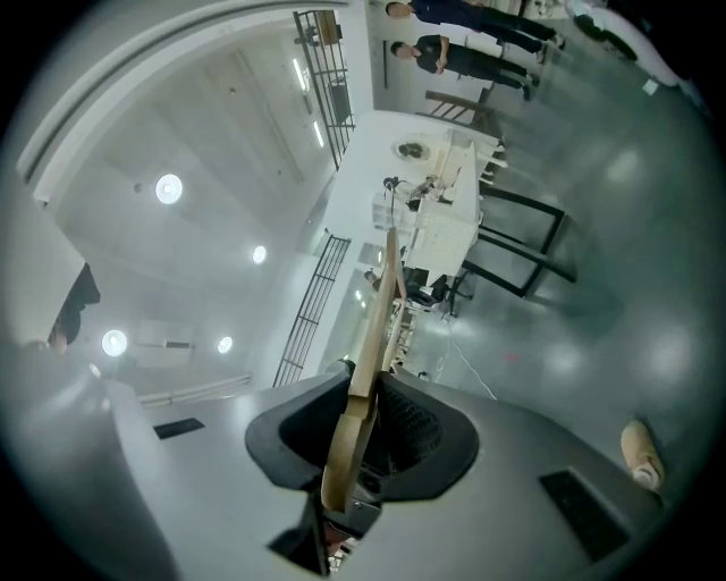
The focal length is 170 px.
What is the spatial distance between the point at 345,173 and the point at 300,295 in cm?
399.0

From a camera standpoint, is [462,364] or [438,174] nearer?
[462,364]

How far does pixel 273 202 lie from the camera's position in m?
5.387

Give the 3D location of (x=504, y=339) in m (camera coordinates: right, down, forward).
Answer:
(1.116, 0.395, 1.108)

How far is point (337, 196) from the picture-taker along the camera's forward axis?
386.1 centimetres

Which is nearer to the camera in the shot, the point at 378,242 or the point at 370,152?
the point at 370,152

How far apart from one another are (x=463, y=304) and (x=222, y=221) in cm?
604.6

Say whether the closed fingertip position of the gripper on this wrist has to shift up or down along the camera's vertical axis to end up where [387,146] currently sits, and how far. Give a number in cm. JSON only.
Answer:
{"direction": "up", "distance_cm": 235.6}

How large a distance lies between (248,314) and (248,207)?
3.566 meters

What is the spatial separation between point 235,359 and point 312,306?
10.763 feet

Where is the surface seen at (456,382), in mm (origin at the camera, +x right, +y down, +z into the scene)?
(992, 988, 1564)

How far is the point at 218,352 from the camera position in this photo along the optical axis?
4222 mm

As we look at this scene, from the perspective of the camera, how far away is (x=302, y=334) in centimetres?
528.5

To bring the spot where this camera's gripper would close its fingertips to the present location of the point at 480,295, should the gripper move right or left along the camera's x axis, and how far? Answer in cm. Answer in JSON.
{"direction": "right", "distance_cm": 134.4}

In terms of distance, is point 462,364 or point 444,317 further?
point 444,317

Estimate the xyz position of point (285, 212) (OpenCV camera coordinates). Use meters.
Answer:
(-2.950, -2.934, 5.886)

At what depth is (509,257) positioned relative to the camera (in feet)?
4.352

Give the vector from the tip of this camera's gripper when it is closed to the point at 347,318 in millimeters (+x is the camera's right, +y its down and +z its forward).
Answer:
(-503, 889, 5528)

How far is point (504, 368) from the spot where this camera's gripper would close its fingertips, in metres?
1.453

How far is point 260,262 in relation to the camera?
4.894m

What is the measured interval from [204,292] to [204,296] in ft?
0.423

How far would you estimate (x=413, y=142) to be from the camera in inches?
80.97

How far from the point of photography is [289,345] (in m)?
5.259

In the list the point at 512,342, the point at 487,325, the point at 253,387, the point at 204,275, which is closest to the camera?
the point at 512,342

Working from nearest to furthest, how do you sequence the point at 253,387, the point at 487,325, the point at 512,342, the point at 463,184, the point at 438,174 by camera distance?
the point at 463,184 < the point at 512,342 < the point at 487,325 < the point at 438,174 < the point at 253,387

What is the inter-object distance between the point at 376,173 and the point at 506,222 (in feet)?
7.883

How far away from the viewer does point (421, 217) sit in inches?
21.59
